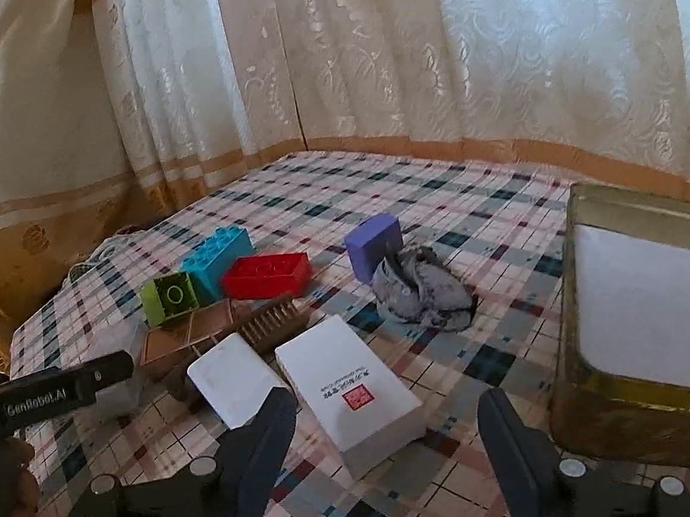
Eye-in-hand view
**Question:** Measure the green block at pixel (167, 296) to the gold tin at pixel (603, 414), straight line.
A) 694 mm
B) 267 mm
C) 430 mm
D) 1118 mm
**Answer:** B)

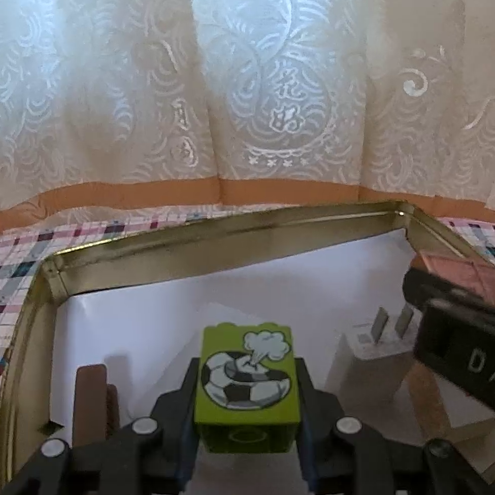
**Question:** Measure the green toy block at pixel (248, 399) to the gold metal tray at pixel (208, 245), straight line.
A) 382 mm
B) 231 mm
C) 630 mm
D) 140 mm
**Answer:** D)

